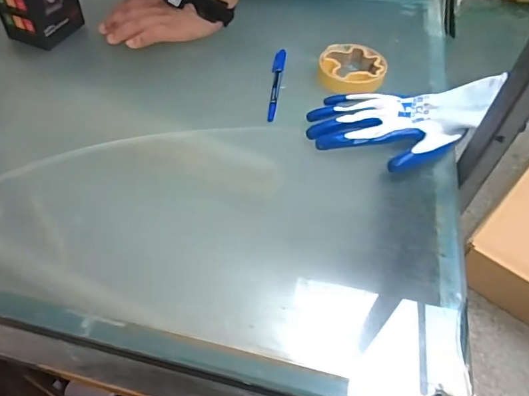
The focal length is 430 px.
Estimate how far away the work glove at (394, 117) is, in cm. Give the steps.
Edges: (306, 114), (500, 89)
Actual size across the view ≈ 21.4 cm
Apparent size = √((500 - 306)² + (114 - 89)²) = 196 px
Depth = focal length × actual size / apparent size = 430 × 21.4 / 196 = 46.9 cm
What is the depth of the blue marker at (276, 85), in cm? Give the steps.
Edges: (281, 48), (269, 122)
Actual size across the view ≈ 9.6 cm
Apparent size = √((281 - 269)² + (122 - 48)²) = 75 px
Depth = focal length × actual size / apparent size = 430 × 9.6 / 75 = 55.0 cm
